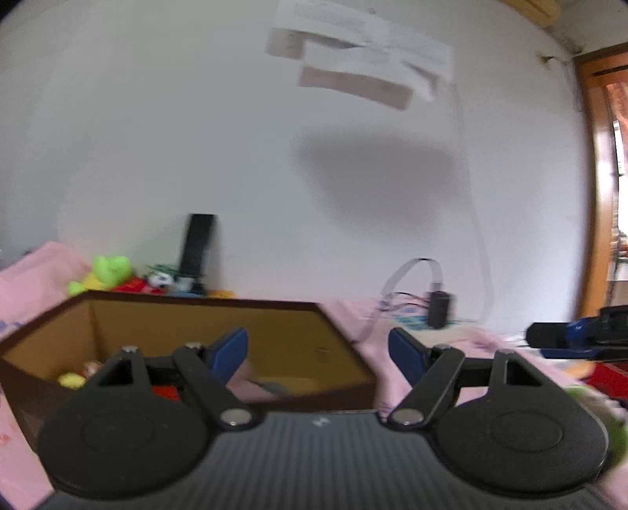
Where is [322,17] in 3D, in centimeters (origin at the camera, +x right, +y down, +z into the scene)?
(-0.2, -43.7, 39.4)

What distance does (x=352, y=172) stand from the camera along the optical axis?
732 mm

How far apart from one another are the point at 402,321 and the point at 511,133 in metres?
0.808

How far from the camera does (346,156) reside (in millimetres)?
723

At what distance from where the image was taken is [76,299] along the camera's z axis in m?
0.259

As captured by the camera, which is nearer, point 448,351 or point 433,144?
point 448,351

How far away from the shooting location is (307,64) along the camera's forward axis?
42.6cm

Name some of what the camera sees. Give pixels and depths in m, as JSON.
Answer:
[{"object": "open cardboard box", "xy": [275, 314], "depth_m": 0.351}, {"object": "green plush", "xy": [108, 271], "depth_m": 0.514}, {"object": "black phone", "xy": [198, 247], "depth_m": 0.643}, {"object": "panda toy", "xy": [161, 279], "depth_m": 0.585}]

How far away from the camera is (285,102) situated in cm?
67.2

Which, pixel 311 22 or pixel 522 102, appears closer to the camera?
pixel 311 22

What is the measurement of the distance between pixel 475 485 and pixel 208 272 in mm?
744

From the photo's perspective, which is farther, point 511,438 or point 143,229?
point 143,229

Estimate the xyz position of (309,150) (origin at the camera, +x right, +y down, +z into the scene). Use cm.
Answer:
(-3.5, -27.3, 70.4)

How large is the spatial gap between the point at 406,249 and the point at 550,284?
2.442 ft

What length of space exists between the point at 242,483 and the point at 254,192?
0.706 m

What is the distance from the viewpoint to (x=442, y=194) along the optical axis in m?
0.787

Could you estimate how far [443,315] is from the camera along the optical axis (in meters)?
0.488

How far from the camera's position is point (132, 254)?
65.8 cm
